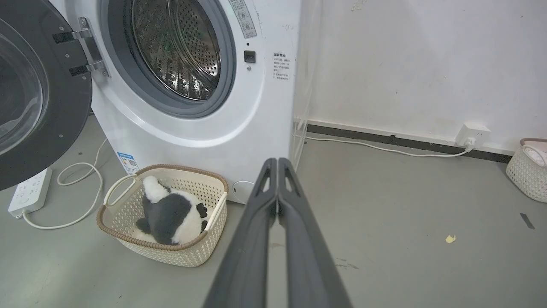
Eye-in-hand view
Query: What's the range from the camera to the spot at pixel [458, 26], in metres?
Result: Approx. 0.671 metres.
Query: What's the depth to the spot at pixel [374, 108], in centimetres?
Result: Approx. 90.7 centimetres.
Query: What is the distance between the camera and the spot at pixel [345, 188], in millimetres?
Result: Approx. 782 millimetres.
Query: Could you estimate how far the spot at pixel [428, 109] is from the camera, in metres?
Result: Approx. 0.851 metres.
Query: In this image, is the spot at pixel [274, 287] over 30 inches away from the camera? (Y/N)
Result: N.
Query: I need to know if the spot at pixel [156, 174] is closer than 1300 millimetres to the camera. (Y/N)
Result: Y.
